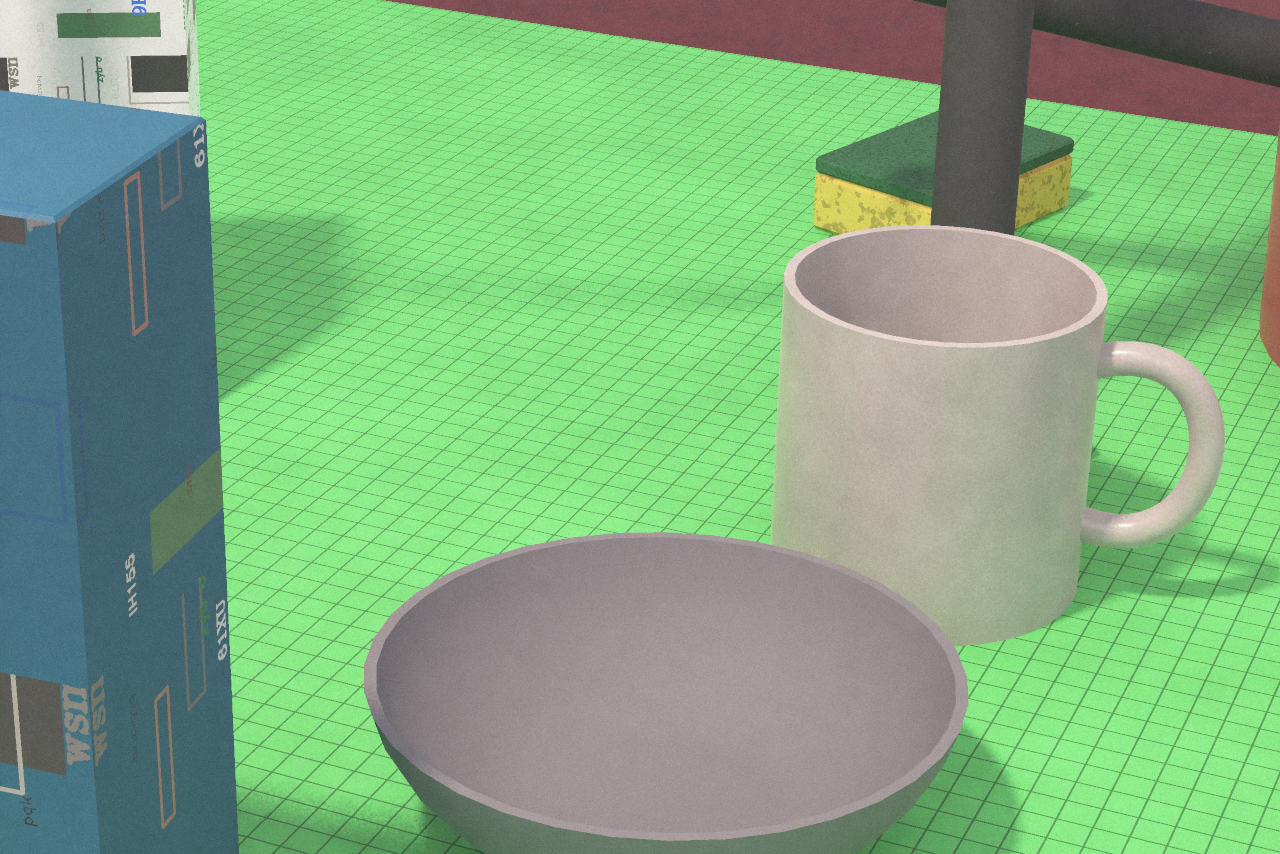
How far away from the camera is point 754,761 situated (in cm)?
69.9

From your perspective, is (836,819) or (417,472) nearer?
(836,819)

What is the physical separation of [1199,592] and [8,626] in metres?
0.39

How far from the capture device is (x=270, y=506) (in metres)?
0.83

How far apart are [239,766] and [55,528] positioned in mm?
198

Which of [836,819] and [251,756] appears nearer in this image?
[836,819]

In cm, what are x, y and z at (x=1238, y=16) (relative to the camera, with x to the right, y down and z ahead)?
(20.1, -13.8, 91.8)

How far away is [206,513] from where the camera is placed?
1.859ft

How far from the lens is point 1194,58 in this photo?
0.92m

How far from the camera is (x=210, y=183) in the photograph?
1.08m

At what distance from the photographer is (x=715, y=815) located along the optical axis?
2.220 feet

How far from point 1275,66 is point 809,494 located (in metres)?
0.27

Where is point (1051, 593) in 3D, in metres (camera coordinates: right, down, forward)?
(0.116, 0.047, 0.773)

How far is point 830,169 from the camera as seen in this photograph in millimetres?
1040

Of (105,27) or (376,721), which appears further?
(105,27)

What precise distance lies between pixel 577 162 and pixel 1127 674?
43.6 cm

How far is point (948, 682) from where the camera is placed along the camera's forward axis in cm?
66.8

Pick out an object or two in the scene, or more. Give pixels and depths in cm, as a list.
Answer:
- mug (961, 424): 73.5 cm
